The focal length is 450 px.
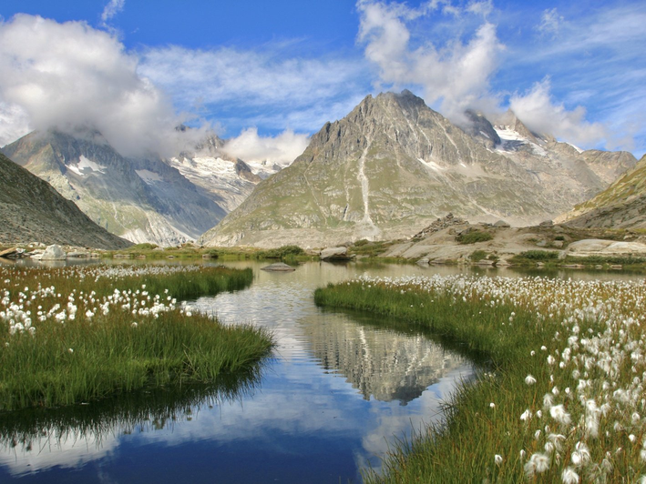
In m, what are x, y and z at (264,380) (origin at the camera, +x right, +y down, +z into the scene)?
(-1.85, 4.42, 14.50)

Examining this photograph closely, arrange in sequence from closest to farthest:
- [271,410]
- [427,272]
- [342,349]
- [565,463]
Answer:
[565,463], [271,410], [342,349], [427,272]

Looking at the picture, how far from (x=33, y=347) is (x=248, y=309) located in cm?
1684

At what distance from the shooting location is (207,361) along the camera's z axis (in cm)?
1447

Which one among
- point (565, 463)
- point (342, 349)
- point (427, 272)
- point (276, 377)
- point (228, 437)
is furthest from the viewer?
point (427, 272)

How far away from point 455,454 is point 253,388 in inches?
321

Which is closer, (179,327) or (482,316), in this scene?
(179,327)

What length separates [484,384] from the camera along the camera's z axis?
426 inches

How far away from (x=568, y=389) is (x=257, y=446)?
613cm

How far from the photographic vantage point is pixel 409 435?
32.8 ft

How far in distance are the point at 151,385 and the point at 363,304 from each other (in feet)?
60.7

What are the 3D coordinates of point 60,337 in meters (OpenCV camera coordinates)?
(-7.75, 2.85, 13.66)

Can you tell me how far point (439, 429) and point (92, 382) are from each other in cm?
879

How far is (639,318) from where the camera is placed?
1614 cm

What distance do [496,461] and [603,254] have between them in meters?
80.1

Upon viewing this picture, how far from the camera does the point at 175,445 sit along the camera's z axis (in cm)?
955

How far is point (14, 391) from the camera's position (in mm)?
11359

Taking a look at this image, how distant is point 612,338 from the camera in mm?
12661

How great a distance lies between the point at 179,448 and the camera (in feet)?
30.7

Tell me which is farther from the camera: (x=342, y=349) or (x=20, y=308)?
(x=342, y=349)

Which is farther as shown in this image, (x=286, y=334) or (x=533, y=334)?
(x=286, y=334)

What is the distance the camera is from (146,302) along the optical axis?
75.0ft

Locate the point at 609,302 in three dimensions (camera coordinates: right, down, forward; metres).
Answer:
(12.44, 2.64, 19.43)
